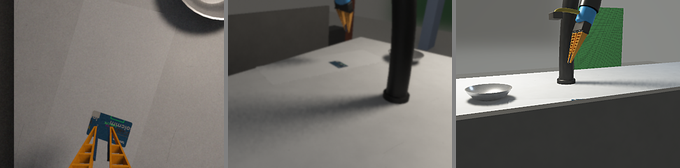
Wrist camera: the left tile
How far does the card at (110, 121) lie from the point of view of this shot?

approx. 0.287 metres

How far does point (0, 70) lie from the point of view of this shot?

approx. 0.602 metres

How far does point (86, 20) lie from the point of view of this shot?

approx. 0.301 metres

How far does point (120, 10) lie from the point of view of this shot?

approx. 0.295 metres

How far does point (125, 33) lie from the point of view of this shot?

approx. 0.293 metres

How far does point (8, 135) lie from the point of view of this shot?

approx. 0.636 metres

